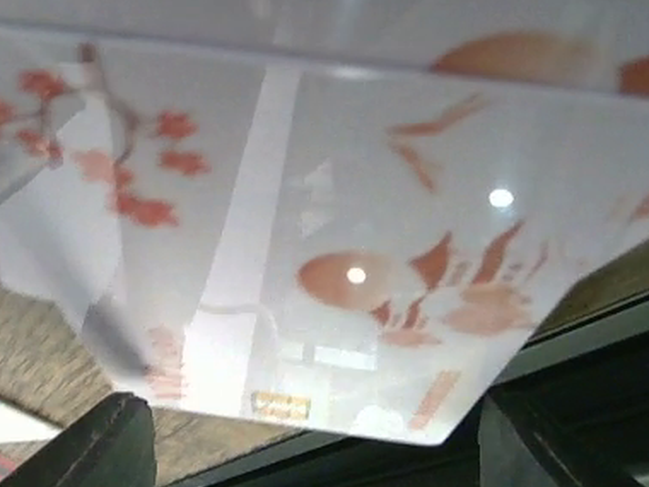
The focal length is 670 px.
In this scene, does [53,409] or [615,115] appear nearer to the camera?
[615,115]

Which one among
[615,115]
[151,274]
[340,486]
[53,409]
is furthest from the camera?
[340,486]

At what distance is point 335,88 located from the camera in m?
0.04

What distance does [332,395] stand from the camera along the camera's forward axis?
0.313ft

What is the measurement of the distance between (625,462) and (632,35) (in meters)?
0.10

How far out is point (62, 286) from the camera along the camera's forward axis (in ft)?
0.25

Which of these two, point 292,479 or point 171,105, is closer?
point 171,105

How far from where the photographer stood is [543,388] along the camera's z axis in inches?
4.59

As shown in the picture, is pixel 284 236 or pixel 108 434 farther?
pixel 108 434

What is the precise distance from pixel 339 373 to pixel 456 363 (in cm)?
1.6

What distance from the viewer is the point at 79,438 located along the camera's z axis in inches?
3.05

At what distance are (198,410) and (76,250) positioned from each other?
49 mm

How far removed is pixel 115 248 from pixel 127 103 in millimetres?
23

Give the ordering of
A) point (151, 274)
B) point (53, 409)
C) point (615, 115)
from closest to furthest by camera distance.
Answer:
1. point (615, 115)
2. point (151, 274)
3. point (53, 409)

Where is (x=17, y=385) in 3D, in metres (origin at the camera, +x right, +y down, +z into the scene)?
(-0.054, 0.025, 0.117)

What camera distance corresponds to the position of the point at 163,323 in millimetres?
80

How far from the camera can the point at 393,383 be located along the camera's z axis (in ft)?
0.29

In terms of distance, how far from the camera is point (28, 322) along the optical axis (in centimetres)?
9.2

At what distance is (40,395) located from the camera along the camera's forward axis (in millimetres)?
120

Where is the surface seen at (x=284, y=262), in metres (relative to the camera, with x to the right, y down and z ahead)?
(-0.004, 0.002, 0.063)

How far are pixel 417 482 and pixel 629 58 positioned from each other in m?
0.13

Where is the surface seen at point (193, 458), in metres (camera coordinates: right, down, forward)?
(-0.028, 0.045, 0.143)

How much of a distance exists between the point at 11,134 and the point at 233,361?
0.149 feet
